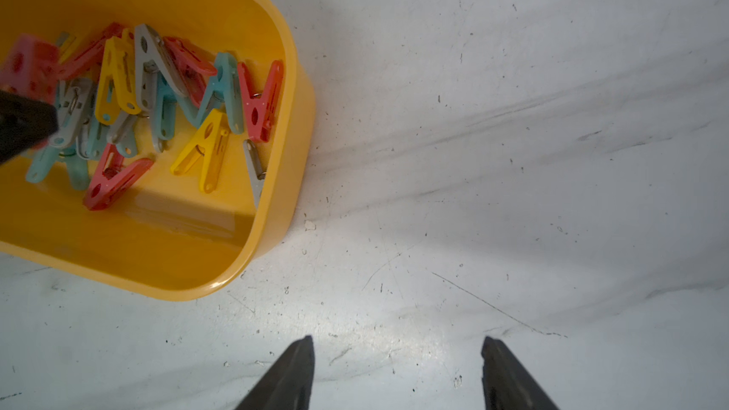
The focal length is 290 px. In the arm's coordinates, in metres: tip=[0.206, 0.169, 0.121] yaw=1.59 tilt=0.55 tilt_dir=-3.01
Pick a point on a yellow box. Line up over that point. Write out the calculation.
Yellow box: pixel (171, 243)
Spot straight below the gripper: (412, 282)
Error right in the image ≈ -0.174 m
Error up in the image ≈ 0.025 m
Image right, in the arm's axes = (cos(yaw), sin(yaw)) = (cos(1.59), sin(1.59)) = (-0.019, 1.000)
Image up, in the arm's axes = (-sin(yaw), cos(yaw)) = (-1.000, -0.019)
Move = error right · image right + error up · image up = -0.174 · (-0.019, 1.000) + 0.025 · (-1.000, -0.019) = (-0.022, -0.174) m
Goal = tip + move = (0.206, 0.169) + (-0.022, -0.174) = (0.184, -0.005) m
Distance to move = √((-0.022)² + (-0.174)²) = 0.175 m
Already lined up (within 0.02 m)? 0.175 ≥ 0.02, so no
